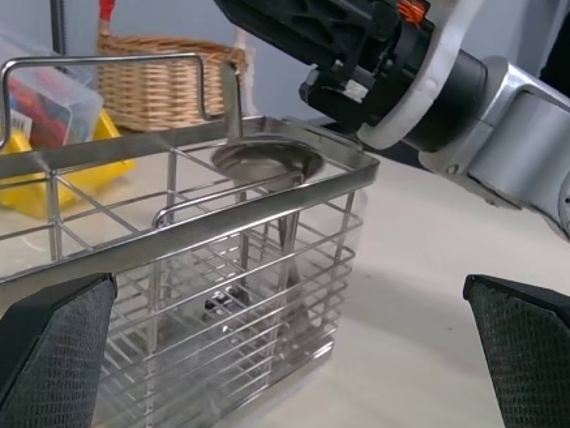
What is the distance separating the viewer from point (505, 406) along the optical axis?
0.090 meters

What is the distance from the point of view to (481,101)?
0.728 feet

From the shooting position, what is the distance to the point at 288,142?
10.09 inches

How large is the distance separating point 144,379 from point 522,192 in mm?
177

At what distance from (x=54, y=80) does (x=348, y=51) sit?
0.350 m

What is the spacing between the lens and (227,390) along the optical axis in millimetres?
258

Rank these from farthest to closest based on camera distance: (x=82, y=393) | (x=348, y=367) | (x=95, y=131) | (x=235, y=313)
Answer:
(x=95, y=131) → (x=348, y=367) → (x=235, y=313) → (x=82, y=393)

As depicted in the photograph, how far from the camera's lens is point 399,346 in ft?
1.142

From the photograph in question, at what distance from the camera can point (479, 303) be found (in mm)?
101

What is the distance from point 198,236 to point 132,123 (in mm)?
485

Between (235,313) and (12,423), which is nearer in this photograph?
(12,423)

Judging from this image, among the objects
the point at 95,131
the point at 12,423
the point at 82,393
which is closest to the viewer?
the point at 12,423

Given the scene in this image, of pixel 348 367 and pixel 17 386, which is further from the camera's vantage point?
pixel 348 367

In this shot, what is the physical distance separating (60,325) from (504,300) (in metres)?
0.073

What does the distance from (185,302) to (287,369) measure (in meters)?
0.122

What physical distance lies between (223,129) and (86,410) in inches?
7.75

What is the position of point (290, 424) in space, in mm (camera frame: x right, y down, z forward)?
(2, 114, 273)

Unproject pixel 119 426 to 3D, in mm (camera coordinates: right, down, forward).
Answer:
(-71, 91, 211)

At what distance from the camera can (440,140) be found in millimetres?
230

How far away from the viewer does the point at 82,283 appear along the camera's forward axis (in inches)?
3.47

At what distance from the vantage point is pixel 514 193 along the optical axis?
0.228 m

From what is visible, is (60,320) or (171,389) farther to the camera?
(171,389)

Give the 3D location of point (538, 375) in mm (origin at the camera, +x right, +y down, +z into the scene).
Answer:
(38, 25, 80)
